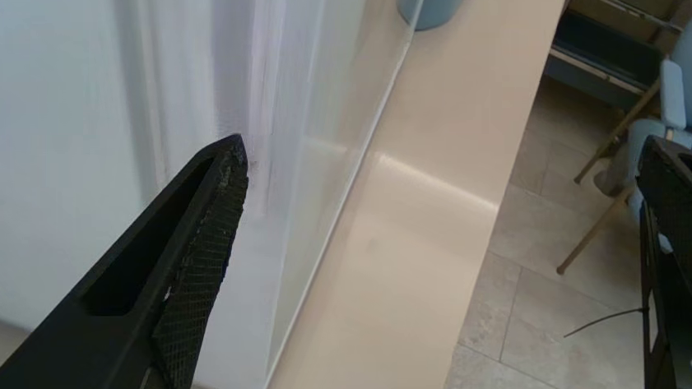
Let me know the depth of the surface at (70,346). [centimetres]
The surface at (70,346) sits about 7.7cm away.

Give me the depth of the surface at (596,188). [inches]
Its depth is about 76.6in.

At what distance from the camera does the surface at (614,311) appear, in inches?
63.1in or so.

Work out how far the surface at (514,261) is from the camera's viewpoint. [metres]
It's about 1.690m away.

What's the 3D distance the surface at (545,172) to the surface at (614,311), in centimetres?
About 58.9cm apart.

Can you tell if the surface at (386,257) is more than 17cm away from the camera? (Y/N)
Y

